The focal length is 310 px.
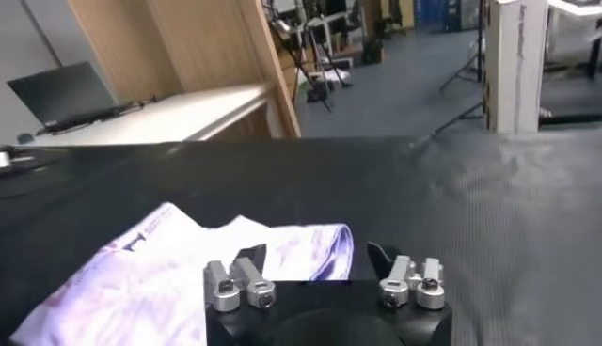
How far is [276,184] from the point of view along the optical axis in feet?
1.523

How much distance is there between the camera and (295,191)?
1.423 feet

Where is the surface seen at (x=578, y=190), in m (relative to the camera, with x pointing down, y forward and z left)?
(0.012, 0.298, -0.268)

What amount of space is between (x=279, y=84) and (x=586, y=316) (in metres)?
1.063

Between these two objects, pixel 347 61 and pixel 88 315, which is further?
pixel 347 61

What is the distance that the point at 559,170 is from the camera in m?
0.330

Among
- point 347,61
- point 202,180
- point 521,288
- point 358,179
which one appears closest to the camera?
point 521,288

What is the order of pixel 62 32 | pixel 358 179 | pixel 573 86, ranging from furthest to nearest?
pixel 62 32
pixel 573 86
pixel 358 179

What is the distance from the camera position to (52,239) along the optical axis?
1.627ft

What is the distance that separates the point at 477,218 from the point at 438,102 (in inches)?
108.70

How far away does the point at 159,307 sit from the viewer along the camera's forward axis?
0.285 m

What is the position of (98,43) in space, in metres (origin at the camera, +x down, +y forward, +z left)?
(-0.806, 1.835, 1.224)

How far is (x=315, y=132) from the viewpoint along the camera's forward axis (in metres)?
2.924

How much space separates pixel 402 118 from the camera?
2.656 meters

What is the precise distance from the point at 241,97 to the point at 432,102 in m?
2.222

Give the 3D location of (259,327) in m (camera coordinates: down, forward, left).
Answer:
(0.064, 0.133, 0.019)

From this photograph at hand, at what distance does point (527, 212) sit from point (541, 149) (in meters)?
0.128

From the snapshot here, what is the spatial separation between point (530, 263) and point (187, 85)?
179.2cm

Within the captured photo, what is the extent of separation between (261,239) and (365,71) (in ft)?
14.506

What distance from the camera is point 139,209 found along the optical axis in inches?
20.09

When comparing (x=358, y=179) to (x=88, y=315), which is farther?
(x=358, y=179)

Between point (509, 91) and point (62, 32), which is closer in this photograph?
point (509, 91)

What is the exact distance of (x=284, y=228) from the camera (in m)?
0.361
